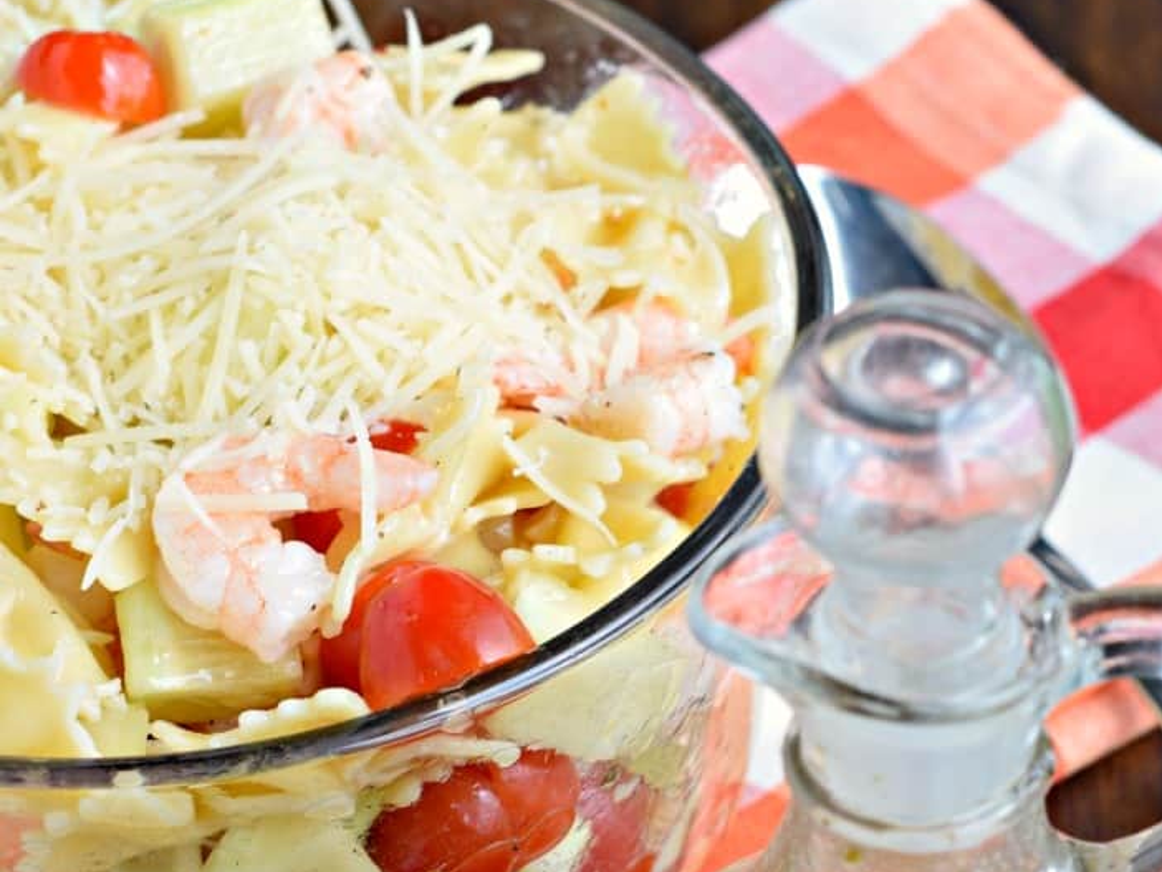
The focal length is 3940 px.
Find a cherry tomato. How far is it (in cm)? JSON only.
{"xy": [477, 828], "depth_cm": 56.1}
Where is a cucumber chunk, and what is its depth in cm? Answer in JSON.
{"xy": [192, 665], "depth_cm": 57.4}
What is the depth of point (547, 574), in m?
0.597
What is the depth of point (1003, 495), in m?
0.447
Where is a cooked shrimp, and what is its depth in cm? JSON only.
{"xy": [249, 540], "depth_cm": 57.1}
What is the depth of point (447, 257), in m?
0.612
